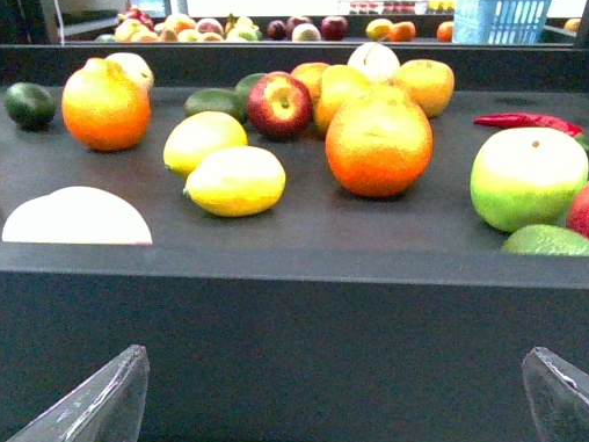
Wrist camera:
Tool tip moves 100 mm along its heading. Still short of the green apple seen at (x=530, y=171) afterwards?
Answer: yes
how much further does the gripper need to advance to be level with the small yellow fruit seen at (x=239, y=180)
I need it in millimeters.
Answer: around 272 mm
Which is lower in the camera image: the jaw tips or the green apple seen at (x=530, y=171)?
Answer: the jaw tips
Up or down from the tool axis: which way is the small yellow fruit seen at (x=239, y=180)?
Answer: down
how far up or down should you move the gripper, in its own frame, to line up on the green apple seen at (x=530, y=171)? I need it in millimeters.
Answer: down 35 mm
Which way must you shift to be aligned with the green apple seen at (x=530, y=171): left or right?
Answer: right
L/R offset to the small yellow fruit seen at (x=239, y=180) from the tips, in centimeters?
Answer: left 5.2 cm
